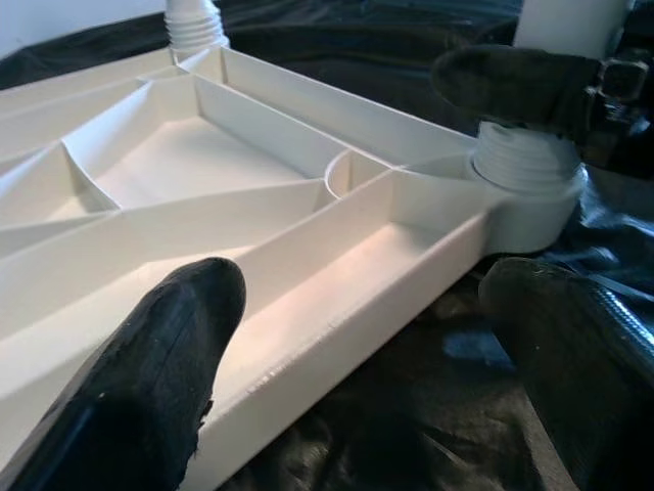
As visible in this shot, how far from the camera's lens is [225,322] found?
0.299 ft

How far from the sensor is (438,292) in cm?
16.9

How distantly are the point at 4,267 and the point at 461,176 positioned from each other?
205 mm

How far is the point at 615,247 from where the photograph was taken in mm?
190

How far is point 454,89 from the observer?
165mm

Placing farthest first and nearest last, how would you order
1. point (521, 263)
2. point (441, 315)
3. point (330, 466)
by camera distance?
point (441, 315) > point (330, 466) > point (521, 263)

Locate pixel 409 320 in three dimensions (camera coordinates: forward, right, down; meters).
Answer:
(0.163, 0.030, 0.029)

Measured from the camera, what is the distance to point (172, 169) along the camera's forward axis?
268 mm

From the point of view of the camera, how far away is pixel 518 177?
17.1 centimetres

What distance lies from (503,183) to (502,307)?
97mm

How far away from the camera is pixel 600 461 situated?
0.217ft

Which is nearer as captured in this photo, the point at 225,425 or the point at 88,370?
the point at 88,370

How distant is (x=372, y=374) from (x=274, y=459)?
0.148 feet

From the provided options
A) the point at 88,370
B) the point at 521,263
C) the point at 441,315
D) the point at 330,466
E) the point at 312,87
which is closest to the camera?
the point at 88,370

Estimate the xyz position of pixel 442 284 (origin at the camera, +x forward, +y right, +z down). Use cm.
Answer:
(17.0, 4.5, 1.6)

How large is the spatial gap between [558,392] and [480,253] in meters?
0.114

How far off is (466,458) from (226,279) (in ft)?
0.318

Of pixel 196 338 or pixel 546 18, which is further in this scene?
pixel 546 18

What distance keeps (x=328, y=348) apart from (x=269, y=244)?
54 millimetres

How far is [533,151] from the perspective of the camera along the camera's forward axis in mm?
163

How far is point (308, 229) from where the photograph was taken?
176 mm

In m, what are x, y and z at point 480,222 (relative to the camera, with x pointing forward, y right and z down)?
(0.170, 0.060, -0.009)
